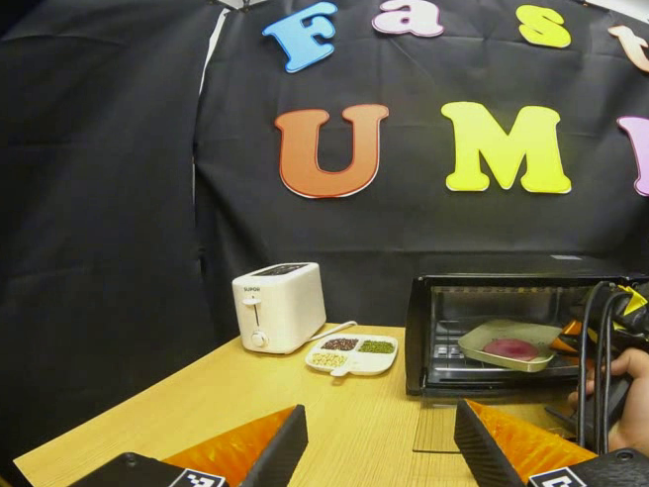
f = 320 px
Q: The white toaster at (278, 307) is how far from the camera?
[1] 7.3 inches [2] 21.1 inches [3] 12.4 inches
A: 2
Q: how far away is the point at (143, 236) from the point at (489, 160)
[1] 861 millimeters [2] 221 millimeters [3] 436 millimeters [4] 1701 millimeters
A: 1
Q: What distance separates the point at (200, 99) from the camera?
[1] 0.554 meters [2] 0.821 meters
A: 2
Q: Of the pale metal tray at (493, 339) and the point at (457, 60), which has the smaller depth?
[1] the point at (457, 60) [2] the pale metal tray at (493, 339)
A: 2
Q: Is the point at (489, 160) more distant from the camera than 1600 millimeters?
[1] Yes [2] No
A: 2
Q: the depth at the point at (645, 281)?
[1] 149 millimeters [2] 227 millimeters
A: 2
